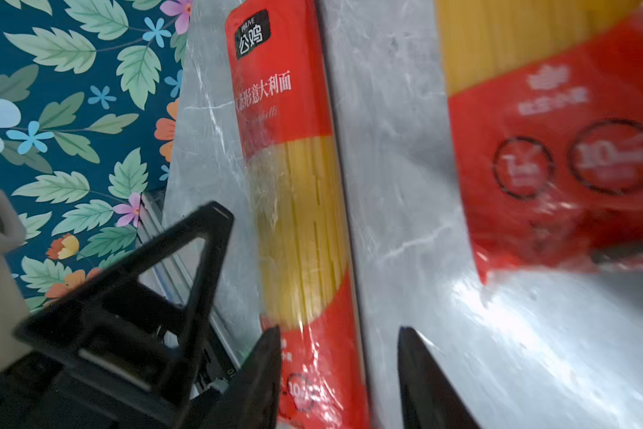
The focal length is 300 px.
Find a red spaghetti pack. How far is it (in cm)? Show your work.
Position in the image: (602, 148)
Opposite edges: (598, 37), (616, 269)
Apparent size = √((616 − 598)² + (269 − 37)²) = 233 px
Real size ≈ 7.4 cm
Depth = focal length × real size ÷ apparent size = 300 × 7.4 ÷ 233 = 9.5 cm
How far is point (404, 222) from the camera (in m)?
0.170
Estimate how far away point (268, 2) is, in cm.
19.7
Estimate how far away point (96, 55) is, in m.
0.357
